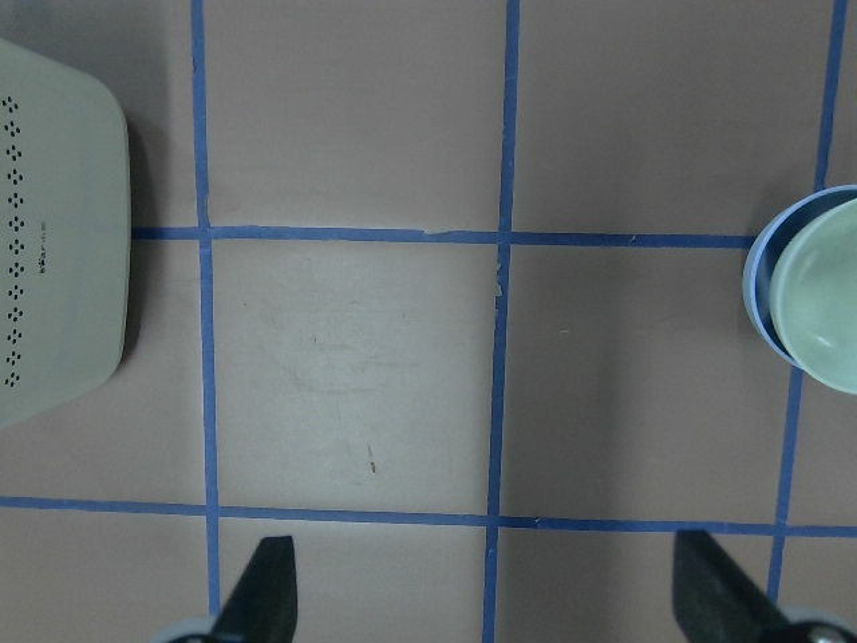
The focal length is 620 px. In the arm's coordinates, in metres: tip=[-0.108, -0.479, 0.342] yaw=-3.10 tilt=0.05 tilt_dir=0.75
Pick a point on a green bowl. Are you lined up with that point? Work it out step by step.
Green bowl: at (813, 281)
Going straight down, the gripper lands at: (464, 333)
Gap right in the image ≈ 0.271 m
Gap up in the image ≈ 0.041 m
Image right, in the arm's axes = (cos(yaw), sin(yaw)) = (cos(-3.10), sin(-3.10)) = (-0.999, -0.042)
Image up, in the arm's axes = (-sin(yaw), cos(yaw)) = (0.042, -0.999)
Move = gap right * image right + gap up * image up = 0.271 * (-0.999, -0.042) + 0.041 * (0.042, -0.999) = (-0.269, -0.052) m
Target = tip + move = (-0.108, -0.479) + (-0.269, -0.052) = (-0.377, -0.531) m
Distance to move = sqrt((-0.269)^2 + (-0.052)^2) = 0.274 m
Lined up (within 0.02 m)? 0.274 >= 0.02, so no
